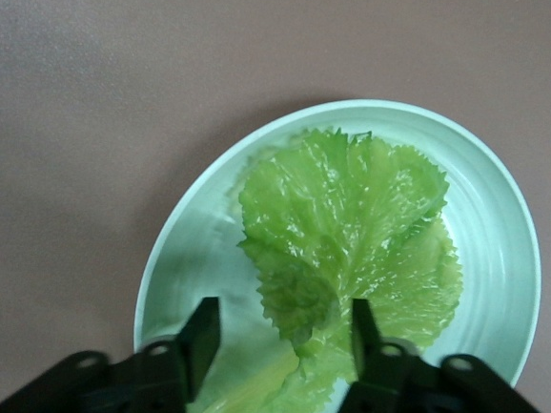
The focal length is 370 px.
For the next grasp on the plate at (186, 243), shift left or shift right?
left
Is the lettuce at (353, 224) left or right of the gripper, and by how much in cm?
right 3.0 centimetres
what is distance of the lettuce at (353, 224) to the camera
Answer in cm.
15.9 centimetres
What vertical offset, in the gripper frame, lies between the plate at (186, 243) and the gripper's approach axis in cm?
up 4.1 centimetres
